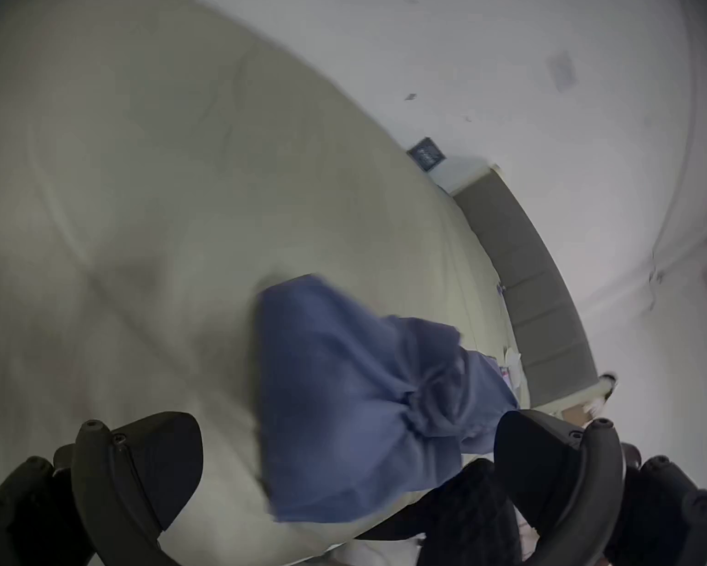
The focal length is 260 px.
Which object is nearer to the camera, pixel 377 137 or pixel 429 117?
pixel 377 137

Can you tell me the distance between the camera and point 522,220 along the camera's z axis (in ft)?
3.360

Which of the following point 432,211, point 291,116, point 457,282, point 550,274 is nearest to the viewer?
point 291,116

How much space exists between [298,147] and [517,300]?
3.259 ft

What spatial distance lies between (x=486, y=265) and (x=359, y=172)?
33.38 inches

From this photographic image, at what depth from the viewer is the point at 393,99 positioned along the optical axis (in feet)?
3.044

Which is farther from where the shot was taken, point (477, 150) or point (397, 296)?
point (477, 150)

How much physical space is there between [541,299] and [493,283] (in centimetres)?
21.9

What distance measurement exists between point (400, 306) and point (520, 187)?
5.062ft

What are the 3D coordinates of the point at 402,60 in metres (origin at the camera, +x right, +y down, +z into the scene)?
(0.197, -0.879, 0.774)

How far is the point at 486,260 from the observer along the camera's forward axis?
3.551ft

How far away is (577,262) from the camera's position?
60.12 inches

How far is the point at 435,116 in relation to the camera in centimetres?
100.4

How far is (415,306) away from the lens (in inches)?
14.29

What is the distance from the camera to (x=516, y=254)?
0.993 metres

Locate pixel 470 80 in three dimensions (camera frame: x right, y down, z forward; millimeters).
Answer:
(510, -885, 839)

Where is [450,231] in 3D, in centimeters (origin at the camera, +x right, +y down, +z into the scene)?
(31.6, -16.9, 80.2)

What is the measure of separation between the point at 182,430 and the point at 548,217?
1.991 meters

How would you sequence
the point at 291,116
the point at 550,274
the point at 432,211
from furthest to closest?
the point at 550,274 → the point at 432,211 → the point at 291,116

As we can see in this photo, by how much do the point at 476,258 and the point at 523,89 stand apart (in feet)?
2.925

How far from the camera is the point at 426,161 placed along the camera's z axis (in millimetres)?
1224

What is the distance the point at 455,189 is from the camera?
1366 mm

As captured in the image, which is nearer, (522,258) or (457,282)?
(457,282)
